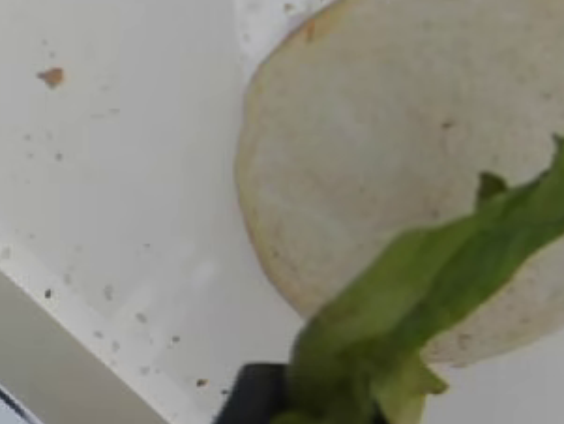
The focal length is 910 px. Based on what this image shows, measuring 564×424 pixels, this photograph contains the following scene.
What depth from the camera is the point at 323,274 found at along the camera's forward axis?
222 mm

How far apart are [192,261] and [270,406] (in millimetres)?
140

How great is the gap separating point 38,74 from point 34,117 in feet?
0.038

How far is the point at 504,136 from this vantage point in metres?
0.201

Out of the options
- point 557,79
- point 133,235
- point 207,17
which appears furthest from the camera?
point 133,235

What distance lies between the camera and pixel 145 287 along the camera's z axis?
0.248 meters

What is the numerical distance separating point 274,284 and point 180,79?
0.055 meters

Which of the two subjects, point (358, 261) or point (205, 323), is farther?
point (205, 323)

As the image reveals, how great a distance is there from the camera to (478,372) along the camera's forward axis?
0.235 m

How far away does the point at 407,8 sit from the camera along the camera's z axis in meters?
0.196

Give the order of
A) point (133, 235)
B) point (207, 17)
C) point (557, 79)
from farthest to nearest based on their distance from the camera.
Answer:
point (133, 235)
point (207, 17)
point (557, 79)

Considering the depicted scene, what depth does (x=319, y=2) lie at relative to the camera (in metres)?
0.211

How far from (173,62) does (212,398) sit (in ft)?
0.311

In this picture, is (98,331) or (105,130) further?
(98,331)

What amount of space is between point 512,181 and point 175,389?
0.372ft

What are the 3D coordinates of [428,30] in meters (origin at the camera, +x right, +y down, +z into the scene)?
(0.032, -0.039, 0.196)

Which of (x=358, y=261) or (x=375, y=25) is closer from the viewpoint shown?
(x=375, y=25)

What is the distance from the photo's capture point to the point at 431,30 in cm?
19.6

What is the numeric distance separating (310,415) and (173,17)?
5.48 inches

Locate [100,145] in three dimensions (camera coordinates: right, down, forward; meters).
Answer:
(-0.047, -0.017, 0.235)

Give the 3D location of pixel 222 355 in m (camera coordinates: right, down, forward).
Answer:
(-0.016, 0.039, 0.251)

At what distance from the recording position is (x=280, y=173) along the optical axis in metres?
0.214

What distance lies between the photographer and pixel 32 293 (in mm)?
257
